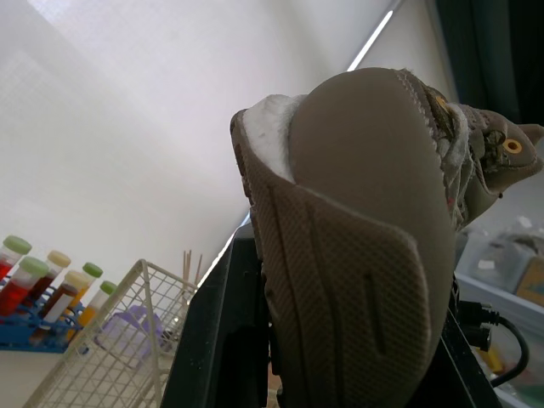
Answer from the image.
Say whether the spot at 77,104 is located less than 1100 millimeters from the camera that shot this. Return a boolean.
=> true
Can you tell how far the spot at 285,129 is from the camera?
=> 7.0 centimeters
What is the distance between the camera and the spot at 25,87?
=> 66.7 centimeters
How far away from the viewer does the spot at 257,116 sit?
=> 7.3 centimeters
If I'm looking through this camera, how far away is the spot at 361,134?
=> 6.3 centimeters
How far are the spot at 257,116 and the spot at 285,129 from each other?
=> 0.8 centimeters
